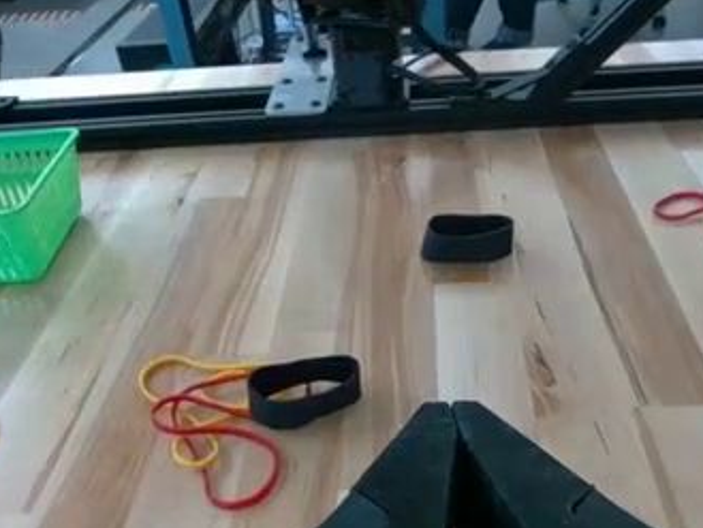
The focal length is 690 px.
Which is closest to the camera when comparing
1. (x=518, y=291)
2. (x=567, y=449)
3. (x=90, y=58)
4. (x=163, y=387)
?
(x=567, y=449)

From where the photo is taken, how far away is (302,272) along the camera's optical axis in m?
0.424

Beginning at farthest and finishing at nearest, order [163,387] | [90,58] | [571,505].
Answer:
[90,58], [163,387], [571,505]

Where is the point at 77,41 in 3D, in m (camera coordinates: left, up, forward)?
(1.407, 1.141, 3.749)

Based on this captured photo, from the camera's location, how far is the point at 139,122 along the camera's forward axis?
1.936ft

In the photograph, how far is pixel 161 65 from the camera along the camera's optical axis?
1.996 m

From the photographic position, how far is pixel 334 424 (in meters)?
0.320

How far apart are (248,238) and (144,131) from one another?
0.186 m

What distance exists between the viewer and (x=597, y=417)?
0.304m

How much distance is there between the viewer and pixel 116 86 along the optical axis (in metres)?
0.702

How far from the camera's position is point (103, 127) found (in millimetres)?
593

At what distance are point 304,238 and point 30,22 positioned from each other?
14.107ft

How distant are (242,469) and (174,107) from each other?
41.0cm

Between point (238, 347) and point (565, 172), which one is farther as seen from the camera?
point (565, 172)

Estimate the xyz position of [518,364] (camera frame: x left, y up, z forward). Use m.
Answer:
(-0.083, -0.050, 0.339)

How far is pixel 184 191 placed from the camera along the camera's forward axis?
0.525 meters

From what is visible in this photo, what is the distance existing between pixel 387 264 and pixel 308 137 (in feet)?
0.637

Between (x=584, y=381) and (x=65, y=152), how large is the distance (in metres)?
0.354

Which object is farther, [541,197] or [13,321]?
[541,197]

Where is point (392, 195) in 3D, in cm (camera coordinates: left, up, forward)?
(-2.9, 4.7, 49.0)

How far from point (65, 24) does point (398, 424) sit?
14.053ft

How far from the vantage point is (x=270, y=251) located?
17.55 inches

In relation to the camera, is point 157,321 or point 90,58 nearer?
point 157,321
